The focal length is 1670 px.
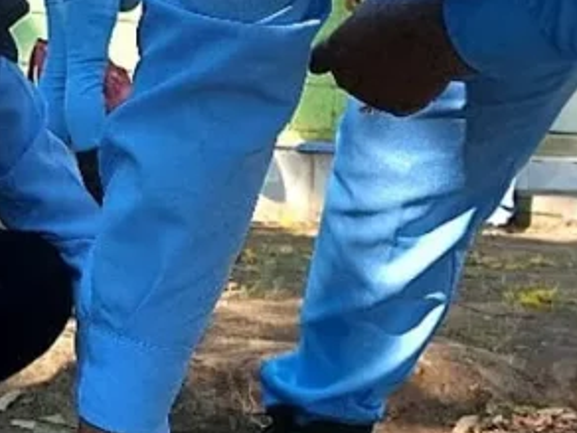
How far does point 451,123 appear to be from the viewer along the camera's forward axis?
240 cm

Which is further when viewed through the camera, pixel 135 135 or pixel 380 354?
pixel 380 354

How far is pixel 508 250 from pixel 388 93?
15.1ft

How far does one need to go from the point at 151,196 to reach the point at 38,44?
5.49 m

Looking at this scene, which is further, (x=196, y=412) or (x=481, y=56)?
(x=196, y=412)

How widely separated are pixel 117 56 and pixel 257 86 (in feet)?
19.9

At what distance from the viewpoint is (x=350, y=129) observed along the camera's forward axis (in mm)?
2497

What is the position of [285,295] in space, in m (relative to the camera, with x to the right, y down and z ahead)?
(-0.01, 0.22, 4.72)

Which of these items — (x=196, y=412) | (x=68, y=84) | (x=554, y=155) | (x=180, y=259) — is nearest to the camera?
(x=180, y=259)

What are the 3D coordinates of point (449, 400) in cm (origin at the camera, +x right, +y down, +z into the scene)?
(34, 39, 358)

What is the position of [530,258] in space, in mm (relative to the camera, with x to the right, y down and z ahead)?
(899, 157, 6309)

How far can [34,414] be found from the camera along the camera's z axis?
11.1ft

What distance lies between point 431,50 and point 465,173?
1.52ft

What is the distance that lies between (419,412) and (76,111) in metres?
2.60

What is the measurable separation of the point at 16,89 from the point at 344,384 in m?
0.67

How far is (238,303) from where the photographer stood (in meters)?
4.49

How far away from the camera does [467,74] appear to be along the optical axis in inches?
79.5

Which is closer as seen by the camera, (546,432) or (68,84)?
(546,432)

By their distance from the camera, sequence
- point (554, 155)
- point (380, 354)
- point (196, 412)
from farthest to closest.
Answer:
point (554, 155)
point (196, 412)
point (380, 354)

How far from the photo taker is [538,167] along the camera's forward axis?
8.31m

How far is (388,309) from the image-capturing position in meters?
2.48

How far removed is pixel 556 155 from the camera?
861 cm

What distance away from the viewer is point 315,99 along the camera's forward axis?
28.0 ft
